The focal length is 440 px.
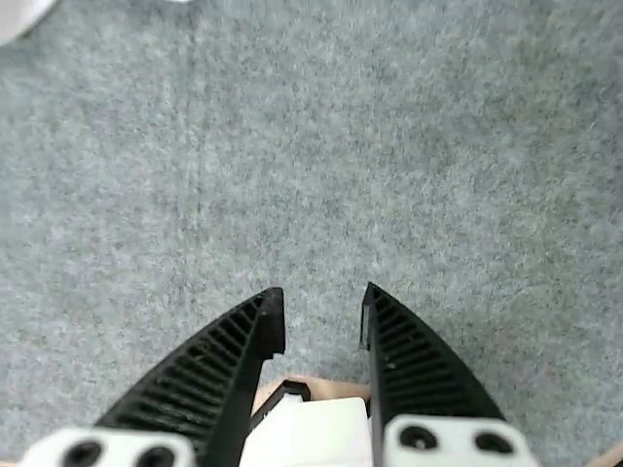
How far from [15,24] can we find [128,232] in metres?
0.11

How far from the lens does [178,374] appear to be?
0.308 ft

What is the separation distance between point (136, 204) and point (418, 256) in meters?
0.15

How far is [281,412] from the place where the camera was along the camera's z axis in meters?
0.25

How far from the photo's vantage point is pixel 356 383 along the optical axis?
25.8 centimetres

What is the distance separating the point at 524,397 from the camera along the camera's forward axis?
257mm

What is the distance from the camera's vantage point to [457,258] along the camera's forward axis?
237 millimetres

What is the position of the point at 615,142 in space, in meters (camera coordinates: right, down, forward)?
(0.155, -0.043, 0.218)

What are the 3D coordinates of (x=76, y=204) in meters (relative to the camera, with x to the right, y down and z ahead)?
(-0.120, -0.013, 0.237)

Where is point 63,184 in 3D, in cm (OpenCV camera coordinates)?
(-12.5, -2.4, 23.5)

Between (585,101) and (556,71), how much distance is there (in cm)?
2.1

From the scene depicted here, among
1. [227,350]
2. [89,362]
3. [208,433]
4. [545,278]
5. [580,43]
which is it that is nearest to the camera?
[208,433]

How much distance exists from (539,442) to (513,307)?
0.297 ft

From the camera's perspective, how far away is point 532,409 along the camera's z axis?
0.26m

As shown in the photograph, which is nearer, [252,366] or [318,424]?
[252,366]

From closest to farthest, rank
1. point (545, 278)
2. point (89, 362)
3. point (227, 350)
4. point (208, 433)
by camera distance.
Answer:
point (208, 433) < point (227, 350) < point (545, 278) < point (89, 362)

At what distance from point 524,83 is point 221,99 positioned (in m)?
0.15

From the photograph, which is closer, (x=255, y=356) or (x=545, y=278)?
(x=255, y=356)

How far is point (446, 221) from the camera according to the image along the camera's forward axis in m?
0.23

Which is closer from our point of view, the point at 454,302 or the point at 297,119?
the point at 297,119

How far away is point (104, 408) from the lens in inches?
10.75

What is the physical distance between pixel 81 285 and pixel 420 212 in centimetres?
19.1

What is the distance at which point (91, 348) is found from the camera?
0.857 feet
